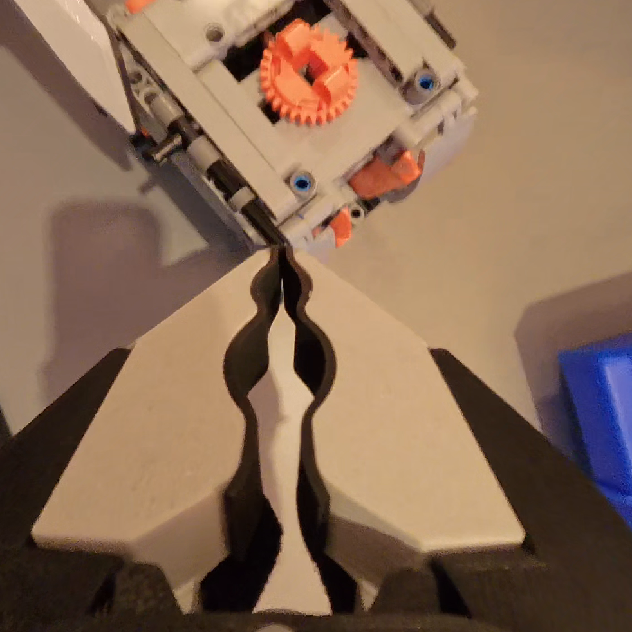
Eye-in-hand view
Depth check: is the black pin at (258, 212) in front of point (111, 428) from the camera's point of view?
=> No
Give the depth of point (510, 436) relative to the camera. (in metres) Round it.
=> 0.08 m
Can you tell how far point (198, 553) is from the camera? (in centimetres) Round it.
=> 7 cm
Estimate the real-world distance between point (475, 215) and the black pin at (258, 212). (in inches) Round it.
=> 6 in
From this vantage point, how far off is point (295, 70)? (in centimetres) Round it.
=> 15 cm
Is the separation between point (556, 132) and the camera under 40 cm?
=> Yes
